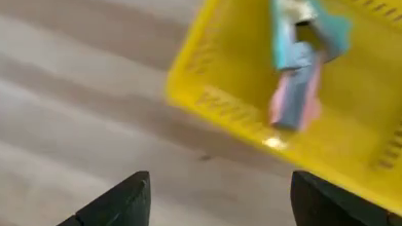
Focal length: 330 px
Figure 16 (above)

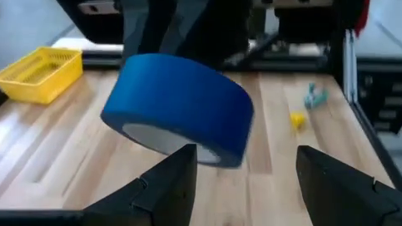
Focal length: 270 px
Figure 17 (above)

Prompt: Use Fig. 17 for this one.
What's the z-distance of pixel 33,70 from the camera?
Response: Roughly 65.5 cm from the viewpoint.

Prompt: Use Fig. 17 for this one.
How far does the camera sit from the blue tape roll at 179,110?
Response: I'd estimate 9.4 cm.

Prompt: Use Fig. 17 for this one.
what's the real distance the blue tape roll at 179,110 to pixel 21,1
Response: About 460.0 cm apart.

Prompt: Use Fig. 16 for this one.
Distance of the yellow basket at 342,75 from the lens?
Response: 22.1 cm.

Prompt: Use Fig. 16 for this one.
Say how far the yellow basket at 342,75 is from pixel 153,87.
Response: roughly 12.6 cm

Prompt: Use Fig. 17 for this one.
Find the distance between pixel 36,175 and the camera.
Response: 44.2 cm or so.

